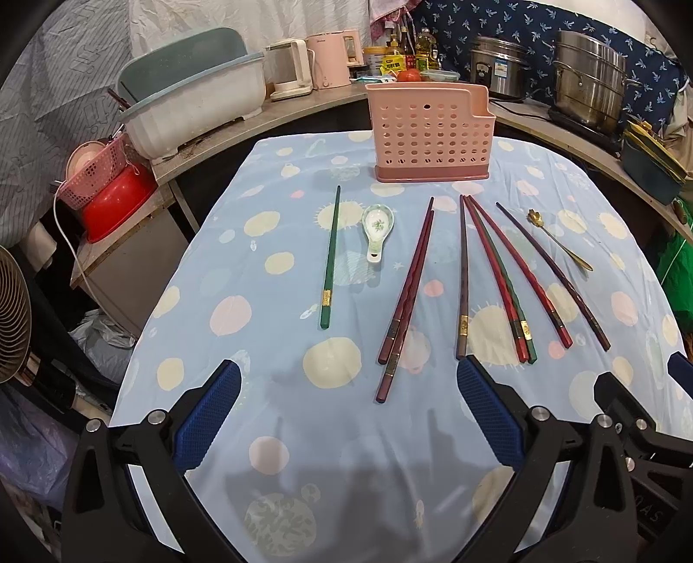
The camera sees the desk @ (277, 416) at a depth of 7.0 inches.
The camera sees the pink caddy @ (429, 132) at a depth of 12.4 inches.
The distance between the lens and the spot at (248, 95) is 21.2 inches.
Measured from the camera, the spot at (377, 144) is 13.5 inches away.
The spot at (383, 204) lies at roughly 13.4 inches from the camera.
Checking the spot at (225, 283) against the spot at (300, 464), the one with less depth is the spot at (300, 464).
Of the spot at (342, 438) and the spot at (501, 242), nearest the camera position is the spot at (342, 438).
